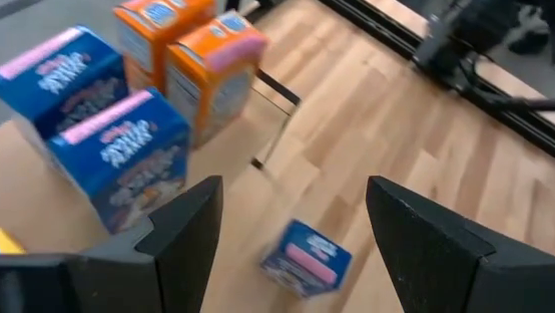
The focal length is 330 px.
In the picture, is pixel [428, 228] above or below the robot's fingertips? Below
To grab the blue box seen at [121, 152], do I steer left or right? Left
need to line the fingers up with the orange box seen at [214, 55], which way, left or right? Left
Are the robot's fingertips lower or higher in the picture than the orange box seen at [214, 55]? Lower
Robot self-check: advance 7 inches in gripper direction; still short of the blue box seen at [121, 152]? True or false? False
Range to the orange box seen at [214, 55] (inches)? Around 9.4 inches
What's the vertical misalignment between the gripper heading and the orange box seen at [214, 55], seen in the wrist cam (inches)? 1.1 inches up
